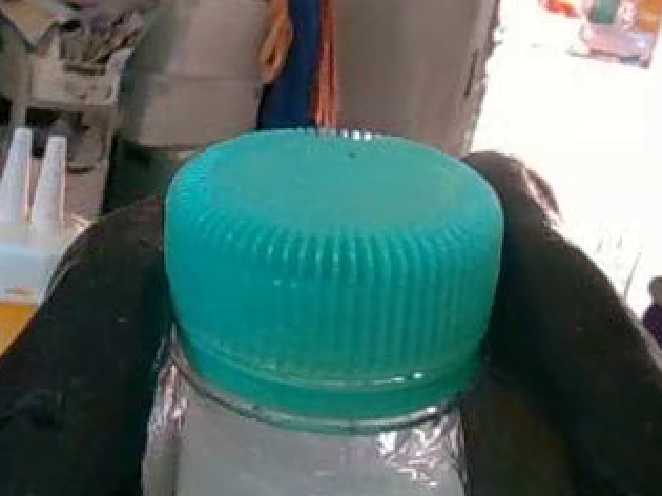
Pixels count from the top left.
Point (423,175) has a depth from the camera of 3.0 inches.
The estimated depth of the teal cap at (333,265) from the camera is 2.6 inches.
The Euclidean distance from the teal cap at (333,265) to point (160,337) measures 0.6 inches.
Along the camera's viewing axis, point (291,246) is 2.6 inches out.
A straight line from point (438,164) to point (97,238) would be 1.3 inches long.
